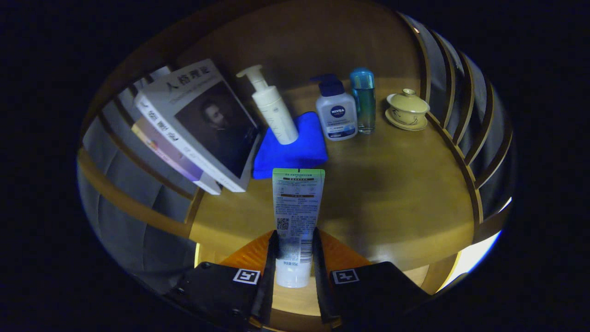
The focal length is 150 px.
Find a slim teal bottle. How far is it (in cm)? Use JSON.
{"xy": [361, 75], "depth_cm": 15.0}
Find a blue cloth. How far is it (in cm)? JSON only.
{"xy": [300, 155], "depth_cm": 24.8}
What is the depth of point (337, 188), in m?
0.21
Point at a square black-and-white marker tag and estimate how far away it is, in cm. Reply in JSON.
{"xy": [246, 275], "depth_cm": 5.8}
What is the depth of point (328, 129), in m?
0.24
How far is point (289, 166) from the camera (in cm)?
25.3
